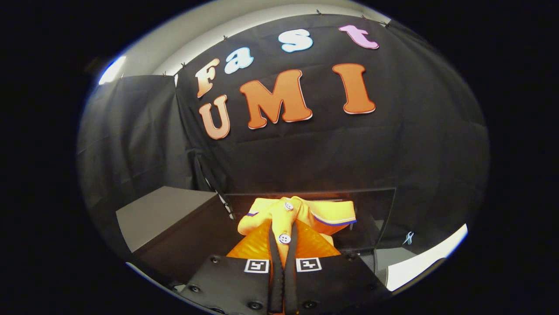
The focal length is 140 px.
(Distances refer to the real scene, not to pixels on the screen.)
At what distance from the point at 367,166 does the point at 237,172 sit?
2.834ft

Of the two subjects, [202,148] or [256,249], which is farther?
[202,148]

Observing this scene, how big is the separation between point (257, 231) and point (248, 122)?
80.0 cm

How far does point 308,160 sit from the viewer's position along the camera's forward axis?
30.44 inches

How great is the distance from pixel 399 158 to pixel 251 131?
893mm

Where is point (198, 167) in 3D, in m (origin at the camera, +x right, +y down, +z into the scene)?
(-0.730, 0.077, 1.043)

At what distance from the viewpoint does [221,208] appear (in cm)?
36.1

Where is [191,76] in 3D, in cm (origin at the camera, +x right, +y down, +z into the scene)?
(-82.1, -85.5, 81.3)

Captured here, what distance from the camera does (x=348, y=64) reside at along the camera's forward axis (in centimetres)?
50.4

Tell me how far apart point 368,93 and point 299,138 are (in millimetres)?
470

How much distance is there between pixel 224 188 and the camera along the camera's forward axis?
113.5 cm

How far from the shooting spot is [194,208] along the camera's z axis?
0.277 meters

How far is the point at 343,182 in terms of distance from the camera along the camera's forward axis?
745 millimetres

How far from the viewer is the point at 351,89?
55.9 centimetres

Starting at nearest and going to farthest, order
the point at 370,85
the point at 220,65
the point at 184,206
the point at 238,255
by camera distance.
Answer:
the point at 238,255 → the point at 184,206 → the point at 370,85 → the point at 220,65

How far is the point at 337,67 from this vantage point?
0.536m

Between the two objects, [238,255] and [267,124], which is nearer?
[238,255]

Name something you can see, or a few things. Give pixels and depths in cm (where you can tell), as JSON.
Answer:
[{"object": "dark raised panel", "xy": [371, 205]}, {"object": "yellow garment", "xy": [301, 214]}, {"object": "black cloth wall", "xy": [332, 153], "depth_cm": 71.3}]
